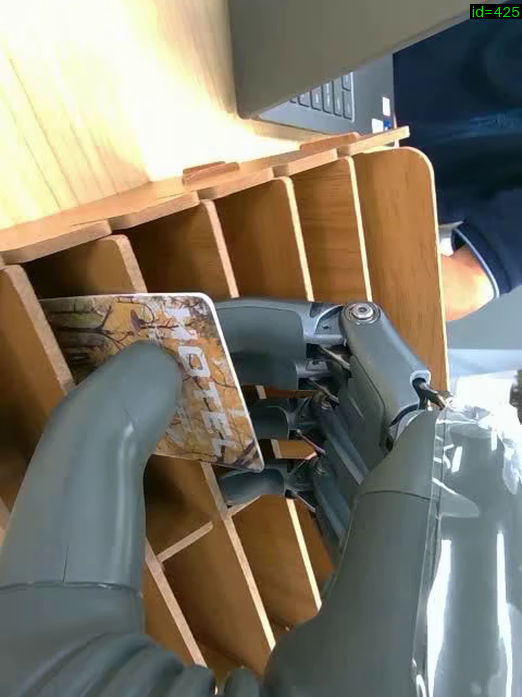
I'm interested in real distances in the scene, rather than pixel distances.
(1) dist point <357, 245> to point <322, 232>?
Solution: 0.6 inches
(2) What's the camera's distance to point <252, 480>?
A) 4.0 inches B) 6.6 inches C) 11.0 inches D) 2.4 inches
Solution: B)
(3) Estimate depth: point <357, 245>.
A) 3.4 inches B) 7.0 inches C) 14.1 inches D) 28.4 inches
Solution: B)
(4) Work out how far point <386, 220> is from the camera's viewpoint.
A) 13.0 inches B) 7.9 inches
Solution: B)
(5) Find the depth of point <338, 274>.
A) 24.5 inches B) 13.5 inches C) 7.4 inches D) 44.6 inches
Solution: C)
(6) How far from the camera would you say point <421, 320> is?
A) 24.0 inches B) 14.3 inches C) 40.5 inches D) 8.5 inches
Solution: D)
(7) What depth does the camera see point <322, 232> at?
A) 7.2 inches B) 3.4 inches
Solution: A)
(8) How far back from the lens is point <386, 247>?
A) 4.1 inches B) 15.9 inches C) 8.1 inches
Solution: C)
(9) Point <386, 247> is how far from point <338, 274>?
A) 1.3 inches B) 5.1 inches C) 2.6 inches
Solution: A)
